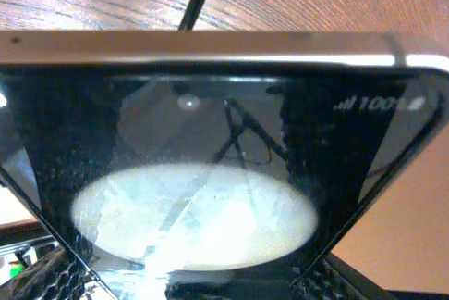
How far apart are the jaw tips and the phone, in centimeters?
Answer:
About 5.0 cm from the phone.
